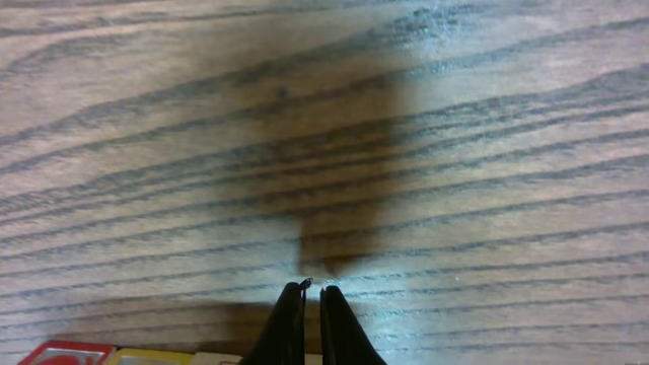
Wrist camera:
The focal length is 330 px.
**Question:** What distance separates the spot at [561, 340] from the camera?
**Answer:** 10.5 cm

**Question:** How much distance separates the camera from the spot at [232, 21]?
**Answer:** 8.8 cm

**Question:** Say how far the spot at [297, 157] is from the spot at [340, 248].
**Answer:** 3.2 cm

**Question:** From where this photo was taken, how far away is the spot at [72, 77]?
**Answer:** 9.7 cm

**Question:** From where this photo was taken, how far away is the spot at [340, 248]?
**Answer:** 10.3 cm

**Question:** From where this photo was taken, how far away is the spot at [523, 52]?
**Answer:** 8.4 cm

